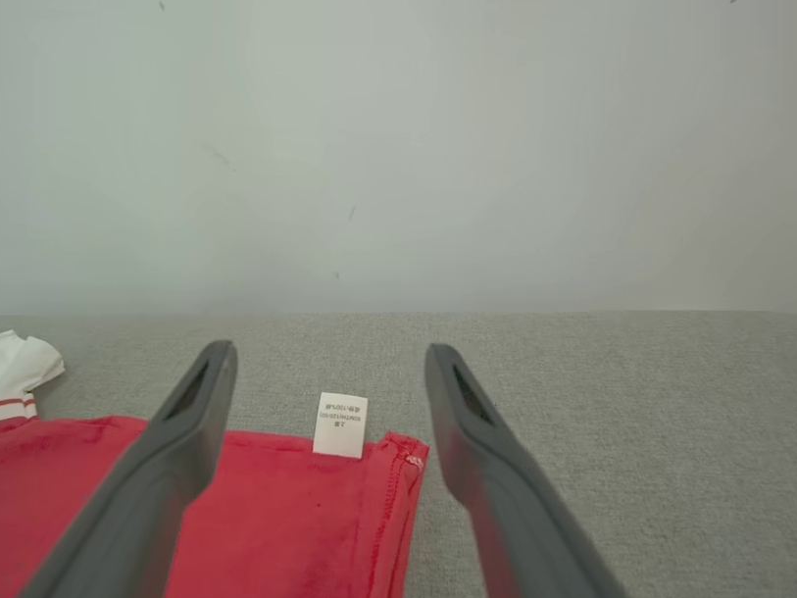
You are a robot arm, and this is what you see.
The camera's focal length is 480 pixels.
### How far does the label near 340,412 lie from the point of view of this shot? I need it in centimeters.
24.7 cm.

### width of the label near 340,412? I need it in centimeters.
I'd estimate 2.5 cm.

